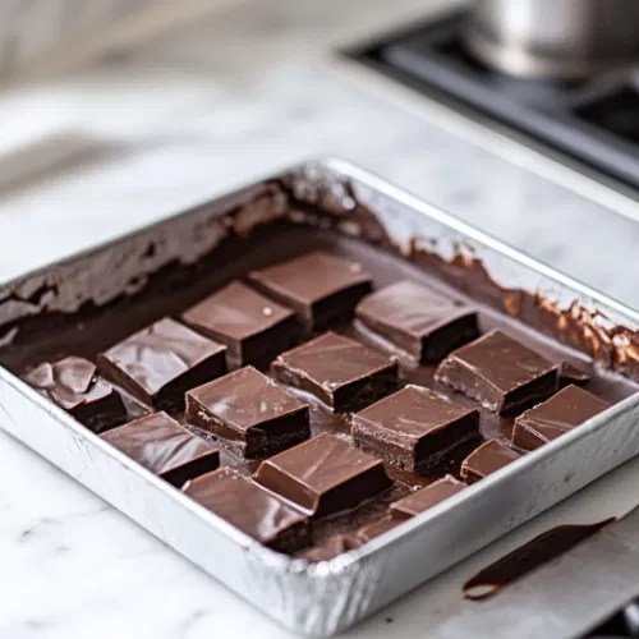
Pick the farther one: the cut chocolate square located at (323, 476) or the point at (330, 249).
The point at (330, 249).

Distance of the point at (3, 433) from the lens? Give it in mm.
798 mm.

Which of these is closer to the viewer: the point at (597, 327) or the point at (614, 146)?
The point at (597, 327).

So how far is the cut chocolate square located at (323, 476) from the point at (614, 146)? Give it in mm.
285 mm.

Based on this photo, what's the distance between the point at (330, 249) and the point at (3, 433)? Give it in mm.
187 mm.

